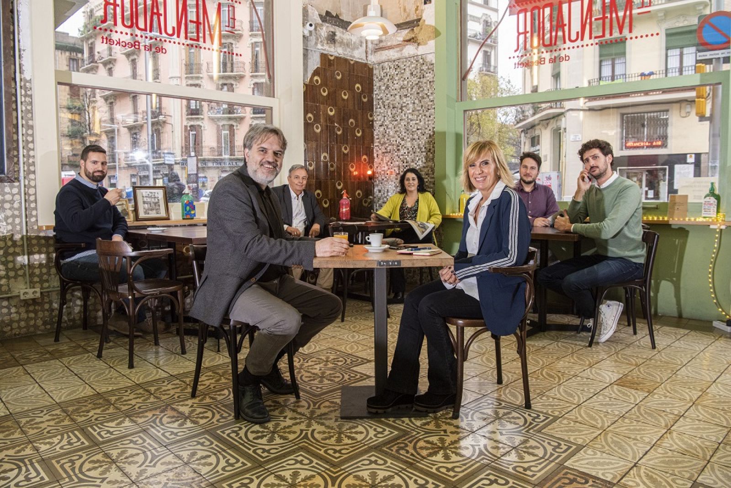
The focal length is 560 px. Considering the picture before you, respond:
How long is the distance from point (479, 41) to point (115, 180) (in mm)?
4105

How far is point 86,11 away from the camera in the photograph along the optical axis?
4.93m

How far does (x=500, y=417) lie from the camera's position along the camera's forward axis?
2832 mm

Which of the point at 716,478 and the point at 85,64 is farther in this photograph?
the point at 85,64

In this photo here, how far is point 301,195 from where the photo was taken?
18.4 ft

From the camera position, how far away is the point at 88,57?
4.94m

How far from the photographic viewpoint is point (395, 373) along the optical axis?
2932 millimetres

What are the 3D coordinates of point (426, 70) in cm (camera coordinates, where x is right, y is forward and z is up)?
(70, 651, 200)

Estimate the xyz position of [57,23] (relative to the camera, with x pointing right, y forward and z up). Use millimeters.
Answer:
(-2572, 4715, 1844)

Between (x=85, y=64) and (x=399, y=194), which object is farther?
(x=399, y=194)

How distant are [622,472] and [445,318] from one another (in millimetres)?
1001

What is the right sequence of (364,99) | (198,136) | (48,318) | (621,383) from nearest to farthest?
1. (621,383)
2. (48,318)
3. (198,136)
4. (364,99)

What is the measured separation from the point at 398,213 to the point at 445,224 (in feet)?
2.19

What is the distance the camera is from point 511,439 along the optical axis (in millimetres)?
2576

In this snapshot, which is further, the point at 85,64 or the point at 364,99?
the point at 364,99

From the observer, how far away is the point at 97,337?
179 inches

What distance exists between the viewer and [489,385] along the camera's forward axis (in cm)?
332

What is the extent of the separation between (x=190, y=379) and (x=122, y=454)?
1.01 metres

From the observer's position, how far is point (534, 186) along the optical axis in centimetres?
532

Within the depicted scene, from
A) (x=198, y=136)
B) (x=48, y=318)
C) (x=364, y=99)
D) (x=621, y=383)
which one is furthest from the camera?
(x=364, y=99)

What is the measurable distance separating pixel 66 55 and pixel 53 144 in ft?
2.64

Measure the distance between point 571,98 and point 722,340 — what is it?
8.57 ft

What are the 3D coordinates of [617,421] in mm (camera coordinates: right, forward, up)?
(1238, 2775, -874)
